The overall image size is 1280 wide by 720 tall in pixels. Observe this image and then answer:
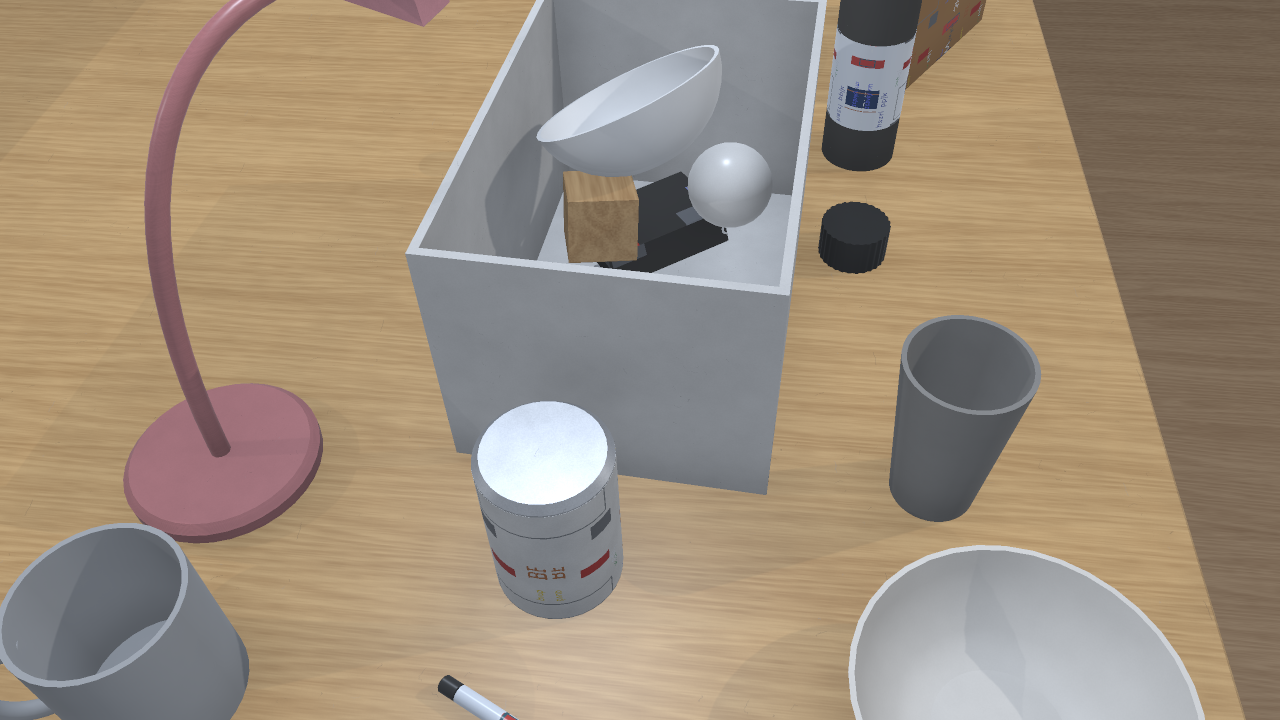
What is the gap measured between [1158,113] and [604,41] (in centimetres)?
209.9

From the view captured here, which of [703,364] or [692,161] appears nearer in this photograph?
[703,364]

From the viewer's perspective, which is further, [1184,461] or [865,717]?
[1184,461]

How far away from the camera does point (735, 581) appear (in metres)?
0.583

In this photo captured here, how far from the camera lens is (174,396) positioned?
27.21 inches

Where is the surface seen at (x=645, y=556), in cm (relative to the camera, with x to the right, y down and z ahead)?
(0.3, 11.6, 59.6)

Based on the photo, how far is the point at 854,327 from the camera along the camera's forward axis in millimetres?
719

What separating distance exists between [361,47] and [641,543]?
638 mm

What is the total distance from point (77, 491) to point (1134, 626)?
0.621 m

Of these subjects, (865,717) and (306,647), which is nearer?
(865,717)

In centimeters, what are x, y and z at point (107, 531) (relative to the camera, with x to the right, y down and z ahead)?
(-26.7, 8.6, 50.6)

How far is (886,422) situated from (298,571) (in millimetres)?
377

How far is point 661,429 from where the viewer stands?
0.595 m

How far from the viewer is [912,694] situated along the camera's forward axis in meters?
0.528

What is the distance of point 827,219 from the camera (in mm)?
757

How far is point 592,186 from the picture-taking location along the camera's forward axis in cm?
66.0

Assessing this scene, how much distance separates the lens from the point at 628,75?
71.0cm
